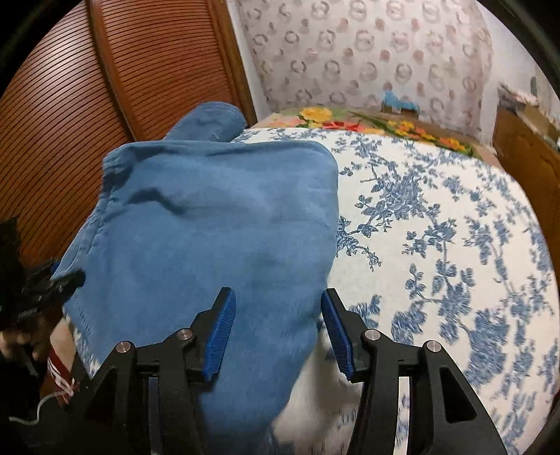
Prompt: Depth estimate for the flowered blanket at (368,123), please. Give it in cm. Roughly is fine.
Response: Approximately 105 cm.

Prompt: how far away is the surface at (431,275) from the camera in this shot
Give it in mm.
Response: Approximately 148 mm.

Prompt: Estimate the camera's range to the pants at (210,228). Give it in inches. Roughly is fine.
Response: Approximately 7 in.

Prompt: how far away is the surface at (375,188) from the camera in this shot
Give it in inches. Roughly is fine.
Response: Approximately 9 in.

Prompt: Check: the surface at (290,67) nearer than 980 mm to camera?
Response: Nope.

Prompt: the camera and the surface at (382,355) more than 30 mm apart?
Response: Yep.

